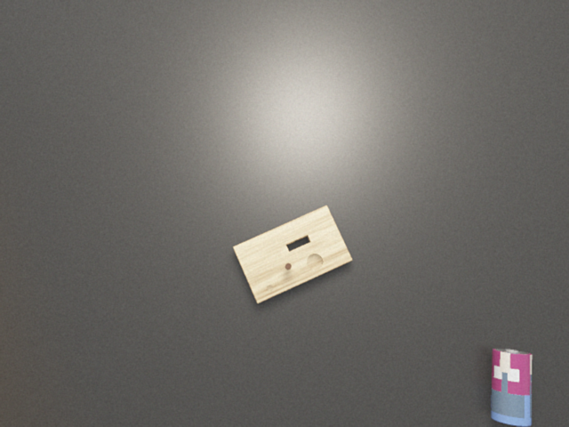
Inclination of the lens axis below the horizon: 81°
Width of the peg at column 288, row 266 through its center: 0.2 in
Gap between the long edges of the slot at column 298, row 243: 0.3 in
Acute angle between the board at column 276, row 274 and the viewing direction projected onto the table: 65°
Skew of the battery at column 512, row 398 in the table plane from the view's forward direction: 5°
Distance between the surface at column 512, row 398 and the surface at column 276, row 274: 9.3 in
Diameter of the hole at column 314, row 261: 0.6 in
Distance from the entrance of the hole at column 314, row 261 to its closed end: 0.2 in
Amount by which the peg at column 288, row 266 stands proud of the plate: 0.7 in
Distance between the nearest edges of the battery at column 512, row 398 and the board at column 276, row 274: 6.0 in
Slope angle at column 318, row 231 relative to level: 0°
